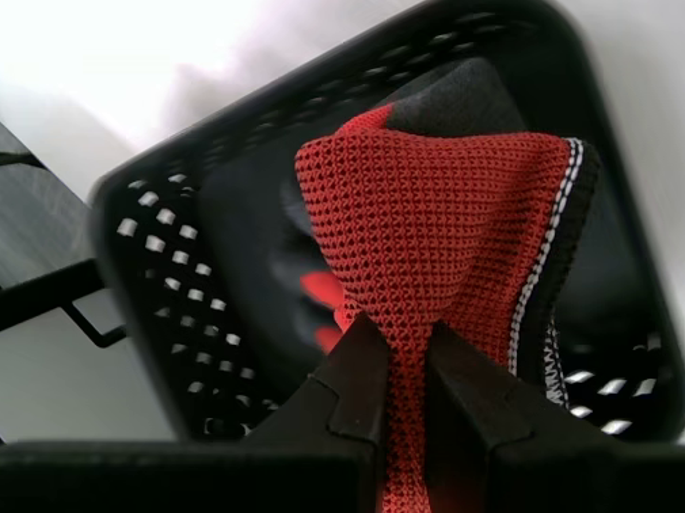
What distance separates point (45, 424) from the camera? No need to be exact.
The depth is 43 centimetres.
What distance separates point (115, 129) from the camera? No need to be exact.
The depth is 26 centimetres.
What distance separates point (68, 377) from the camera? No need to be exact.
The depth is 45 centimetres.
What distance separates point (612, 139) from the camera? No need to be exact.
The depth is 18 centimetres.
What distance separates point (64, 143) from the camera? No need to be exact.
The depth is 28 centimetres.
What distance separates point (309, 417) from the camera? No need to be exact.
The depth is 6 centimetres.
